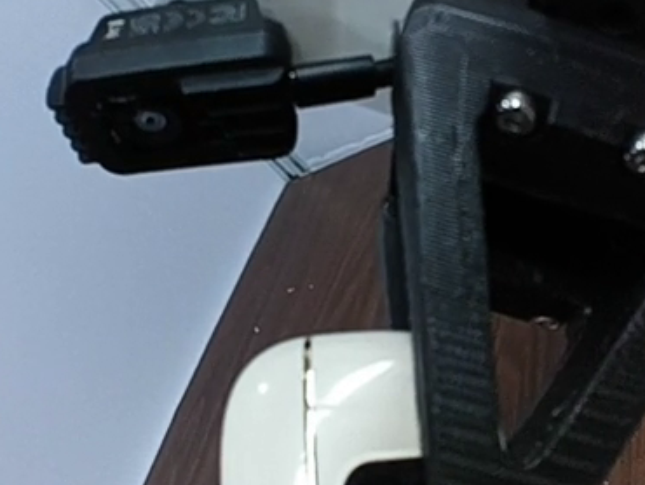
Operator: Between the point at (483, 349) and the point at (11, 266), which is further from where the shot was taken? Answer in a sentence.
Robot: Ranking the point at (11, 266) and the point at (483, 349) by depth, the farther comes out as the point at (11, 266).
Operator: Which is farther away in this picture, the point at (49, 191) or the point at (434, 297)? Answer in a sentence.
Robot: From the camera's viewpoint, the farther of the point at (49, 191) and the point at (434, 297) is the point at (49, 191).
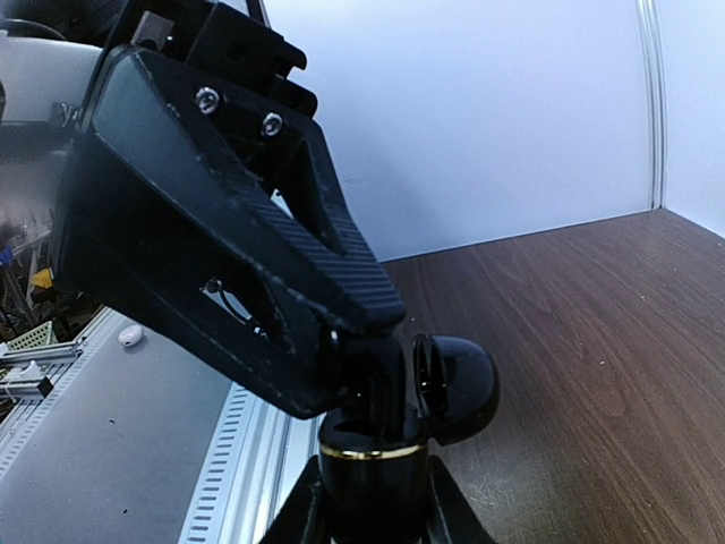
Operator: Between the point at (698, 336) and the point at (658, 506), which is further from where the shot was taken? Answer in a sentence.
Robot: Ranking the point at (658, 506) and the point at (698, 336) by depth, the farther comes out as the point at (698, 336).
Operator: Which is farther away in this picture, the point at (223, 82) or the point at (130, 459)? Answer in a sentence.
Robot: From the camera's viewpoint, the farther of the point at (223, 82) and the point at (130, 459) is the point at (130, 459).
